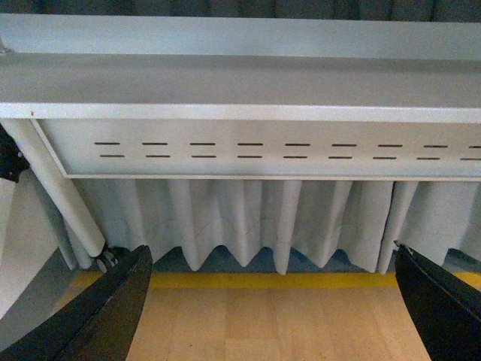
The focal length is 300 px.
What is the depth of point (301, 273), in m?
0.815
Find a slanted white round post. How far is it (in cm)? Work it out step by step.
Location: (63, 195)
Endpoints: (50, 197), (72, 183)
Span in pixels = √((72 − 50)² + (197 − 183)²) = 26 px
Real span ≈ 4.8 cm
Depth = focal length × real span ÷ span in pixels = 300 × 4.8 ÷ 26 = 55.4 cm
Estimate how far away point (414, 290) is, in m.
0.087
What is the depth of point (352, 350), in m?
0.656
